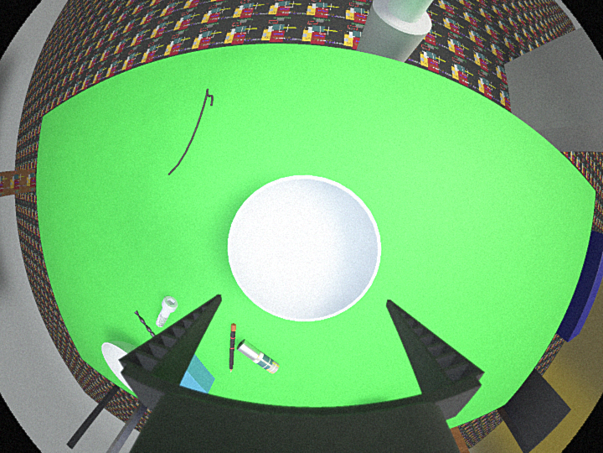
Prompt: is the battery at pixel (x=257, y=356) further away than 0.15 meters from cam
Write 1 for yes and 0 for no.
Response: 1

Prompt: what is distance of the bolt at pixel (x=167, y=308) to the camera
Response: 0.259 meters.

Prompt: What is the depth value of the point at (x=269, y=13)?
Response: 0.703 meters.

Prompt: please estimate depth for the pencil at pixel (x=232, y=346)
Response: 0.284 meters.

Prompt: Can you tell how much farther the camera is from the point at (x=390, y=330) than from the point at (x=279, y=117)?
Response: 0.049 meters.

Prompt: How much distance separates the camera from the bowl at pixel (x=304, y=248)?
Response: 0.250 meters.

